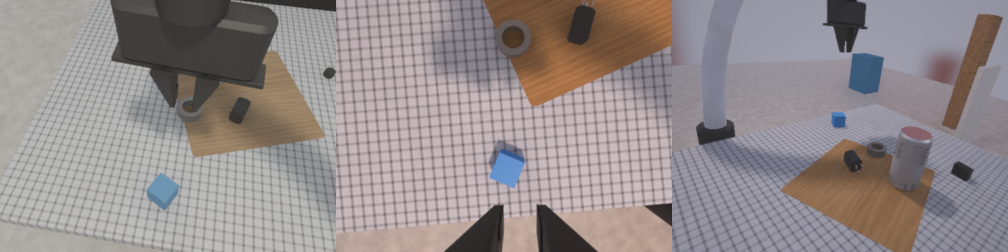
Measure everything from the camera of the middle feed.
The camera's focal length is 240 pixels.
Q: What's the left-right and up-down distance between where the gripper is pointing and the roll of tape? Measure in mm. Count right and up as positive.
A: [-12, 157]
Q: I need the approach-axis distance from the fingertips to the plug. Measure in mm.
A: 213
Q: In the wrist camera image, what side-to-side and up-down translation aligns the tool tip with the plug? Measure in mm. Use signs: + is right and up.
A: [84, 157]
